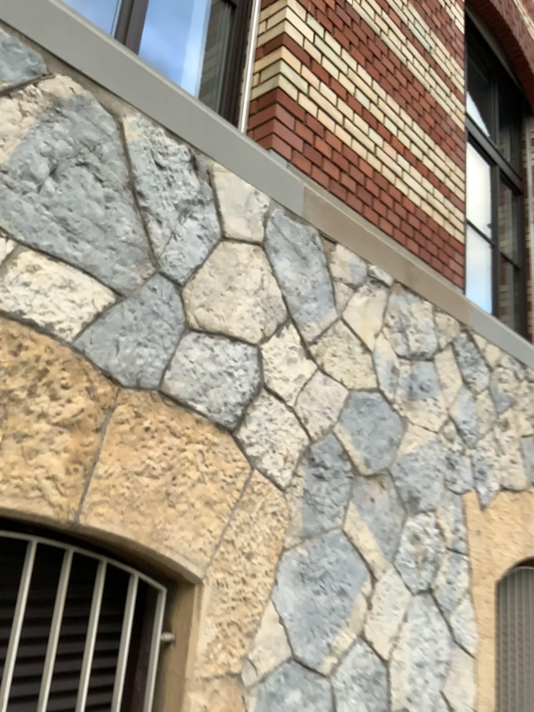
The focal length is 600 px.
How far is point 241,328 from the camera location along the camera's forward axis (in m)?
2.01

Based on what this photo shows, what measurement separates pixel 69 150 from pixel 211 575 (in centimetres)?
127

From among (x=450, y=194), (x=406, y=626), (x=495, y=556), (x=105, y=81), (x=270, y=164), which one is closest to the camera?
(x=105, y=81)

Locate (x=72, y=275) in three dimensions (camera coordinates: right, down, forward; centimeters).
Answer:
(-50, -19, 156)

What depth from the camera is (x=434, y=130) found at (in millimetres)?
3570

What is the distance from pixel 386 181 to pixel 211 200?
141 cm

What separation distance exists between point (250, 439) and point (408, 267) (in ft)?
4.67

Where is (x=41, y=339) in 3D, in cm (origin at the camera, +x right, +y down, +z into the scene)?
(-55, -2, 147)

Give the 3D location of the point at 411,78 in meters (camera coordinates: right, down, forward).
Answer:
(0.84, -1.55, 3.43)

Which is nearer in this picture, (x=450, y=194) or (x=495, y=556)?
(x=495, y=556)

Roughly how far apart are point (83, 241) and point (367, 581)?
165cm

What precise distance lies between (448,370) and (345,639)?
4.81ft

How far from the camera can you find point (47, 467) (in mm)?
1446

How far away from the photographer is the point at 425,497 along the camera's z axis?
2.71m

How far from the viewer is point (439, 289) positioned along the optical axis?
3.10m

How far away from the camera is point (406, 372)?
2766 millimetres

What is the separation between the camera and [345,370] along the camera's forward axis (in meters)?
2.42

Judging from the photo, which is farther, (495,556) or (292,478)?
(495,556)

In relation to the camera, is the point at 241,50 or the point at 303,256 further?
the point at 241,50

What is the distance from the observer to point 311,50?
2.74m

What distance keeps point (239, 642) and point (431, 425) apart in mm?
1446

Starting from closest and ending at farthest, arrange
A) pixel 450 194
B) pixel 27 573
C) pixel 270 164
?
pixel 27 573 → pixel 270 164 → pixel 450 194

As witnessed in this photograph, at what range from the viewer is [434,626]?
8.62 ft
